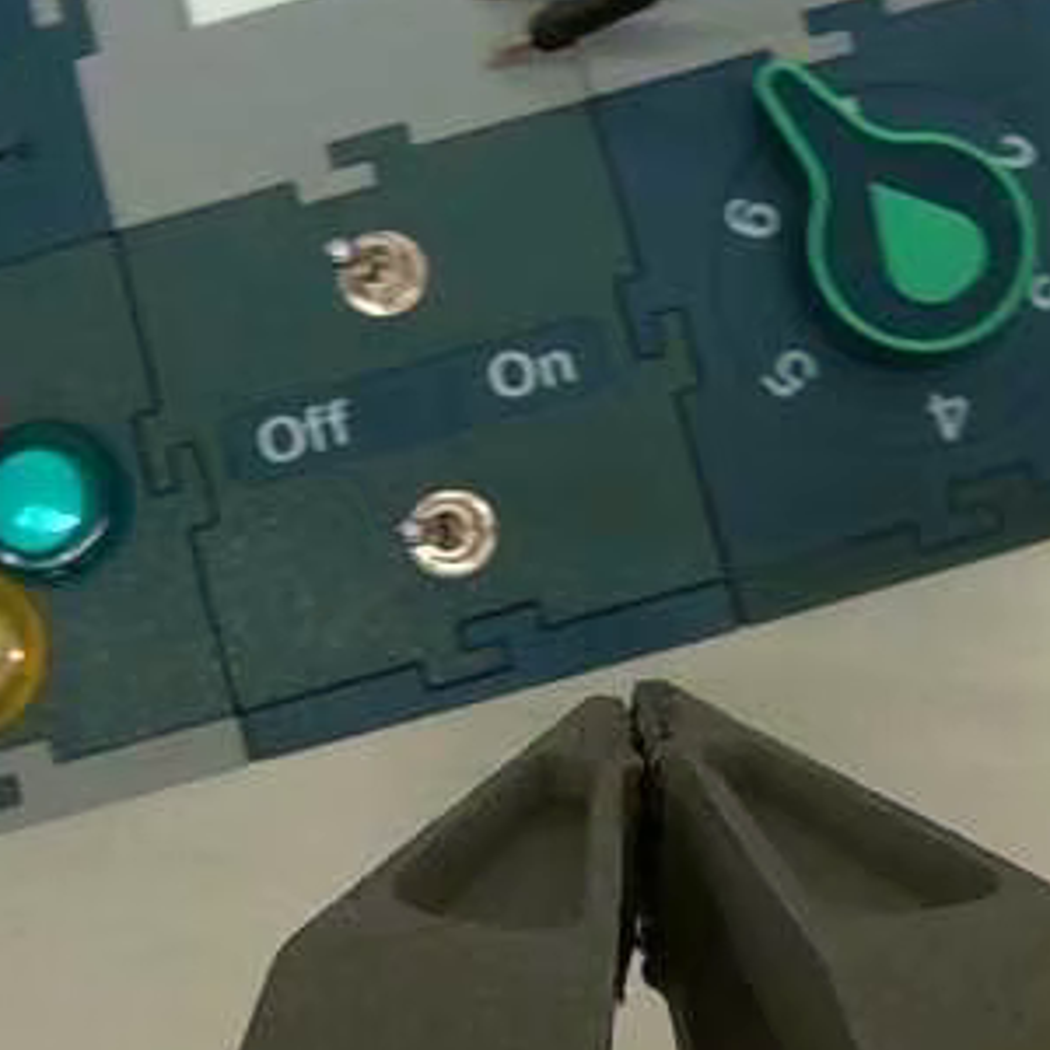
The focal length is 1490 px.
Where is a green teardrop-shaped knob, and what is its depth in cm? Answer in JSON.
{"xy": [922, 236], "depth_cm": 27.1}
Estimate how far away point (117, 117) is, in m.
0.298
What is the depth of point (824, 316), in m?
0.282
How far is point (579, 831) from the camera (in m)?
0.102
